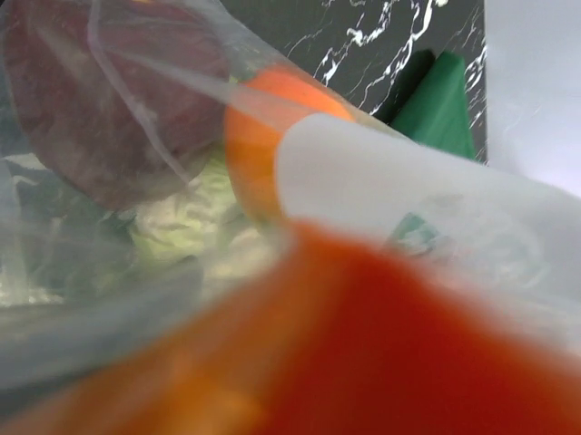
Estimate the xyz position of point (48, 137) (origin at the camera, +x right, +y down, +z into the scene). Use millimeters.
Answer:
(-89, -30, 127)

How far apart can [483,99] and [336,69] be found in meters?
0.33

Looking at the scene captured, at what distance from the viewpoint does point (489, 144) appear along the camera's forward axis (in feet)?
1.92

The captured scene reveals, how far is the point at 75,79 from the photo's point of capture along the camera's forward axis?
0.417 ft

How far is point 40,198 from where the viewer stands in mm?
132

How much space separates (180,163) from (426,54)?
0.32 m

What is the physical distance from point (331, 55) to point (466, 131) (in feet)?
0.85

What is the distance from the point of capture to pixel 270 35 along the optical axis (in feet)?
0.77

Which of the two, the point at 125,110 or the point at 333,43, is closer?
the point at 125,110

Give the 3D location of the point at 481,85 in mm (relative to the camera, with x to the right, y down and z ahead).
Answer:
(262, -187, 485)

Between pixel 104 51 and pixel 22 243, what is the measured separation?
0.258 feet

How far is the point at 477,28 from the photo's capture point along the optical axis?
41.4 centimetres

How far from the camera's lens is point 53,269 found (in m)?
0.14

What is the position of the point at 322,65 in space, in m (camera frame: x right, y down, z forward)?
(0.024, -0.122, 0.277)

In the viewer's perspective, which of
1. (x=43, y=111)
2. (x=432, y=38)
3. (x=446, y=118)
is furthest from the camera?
(x=446, y=118)

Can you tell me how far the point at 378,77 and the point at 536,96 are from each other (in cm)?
27.8

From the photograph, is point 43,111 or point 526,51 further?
point 526,51

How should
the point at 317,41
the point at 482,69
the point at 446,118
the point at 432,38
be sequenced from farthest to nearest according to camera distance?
the point at 482,69
the point at 446,118
the point at 432,38
the point at 317,41

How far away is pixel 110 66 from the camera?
133 mm

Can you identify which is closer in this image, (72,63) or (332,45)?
(72,63)

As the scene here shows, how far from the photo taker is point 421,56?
362mm

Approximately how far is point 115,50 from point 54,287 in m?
0.10

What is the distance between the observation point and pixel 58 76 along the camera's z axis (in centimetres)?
12.3
